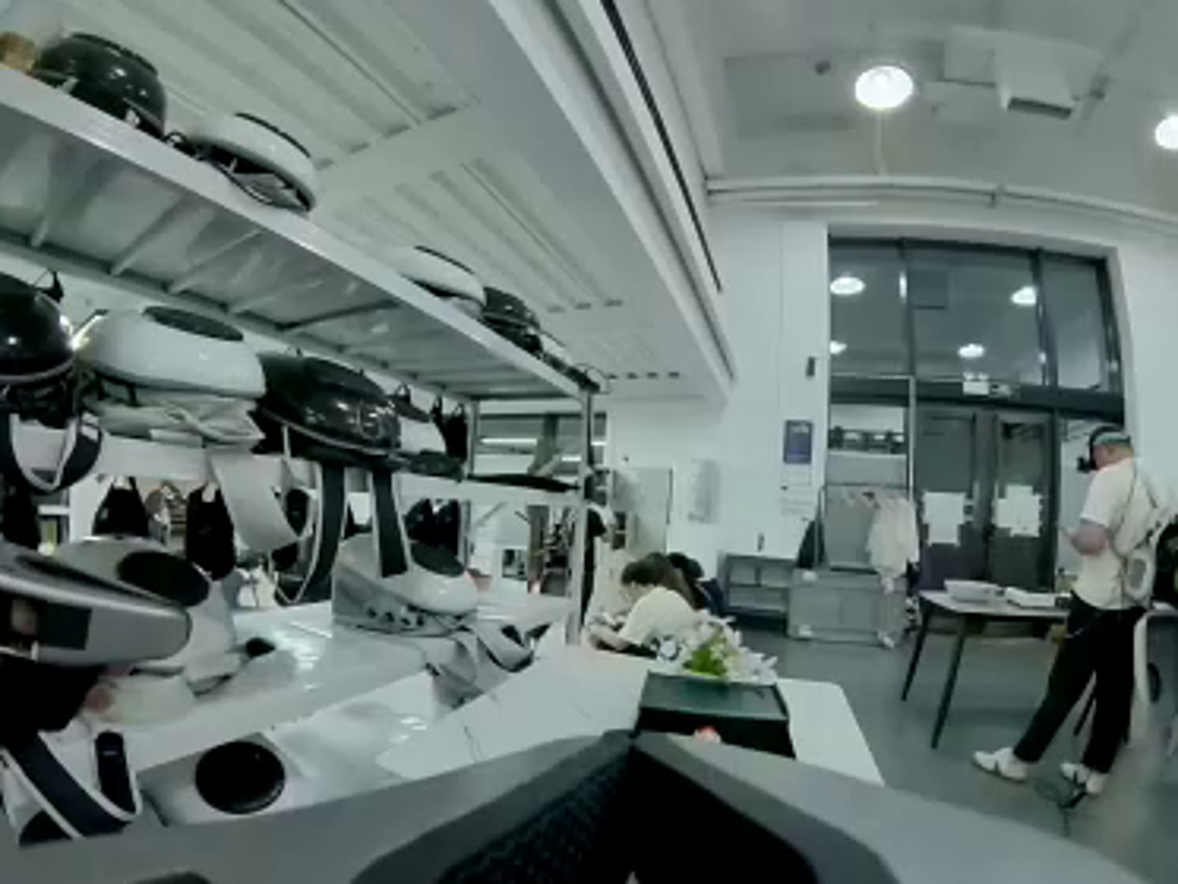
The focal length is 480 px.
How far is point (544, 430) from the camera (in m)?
5.74
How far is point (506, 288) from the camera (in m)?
3.20
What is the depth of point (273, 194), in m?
0.61
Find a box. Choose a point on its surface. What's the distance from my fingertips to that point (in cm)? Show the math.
Where the fingertips would meet: at (606, 736), depth ≈ 10.7 cm
Box: at (715, 715), depth ≈ 71.5 cm
Forward = object depth - fingertip depth = 71.5 - 10.7 = 60.8 cm
Right of the fingertips ≈ 13.2 cm
Down from the fingertips ≈ 26.9 cm
Total distance = sqrt(forward^2 + right^2 + down^2) = sqrt(60.8^2 + 13.2^2 + 26.9^2) = 67.8 cm
